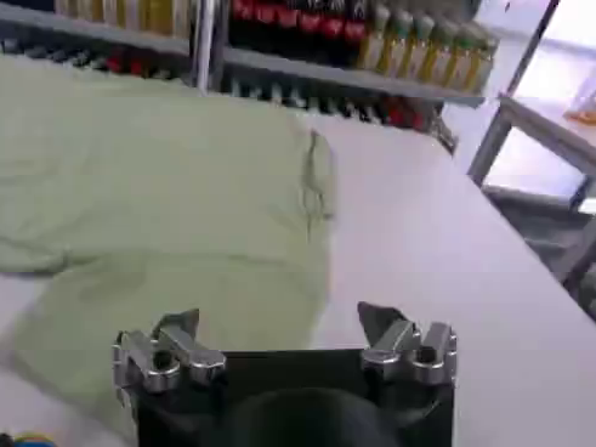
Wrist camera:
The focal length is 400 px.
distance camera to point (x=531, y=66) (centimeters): 201
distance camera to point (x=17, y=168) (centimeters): 37
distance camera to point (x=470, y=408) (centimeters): 26
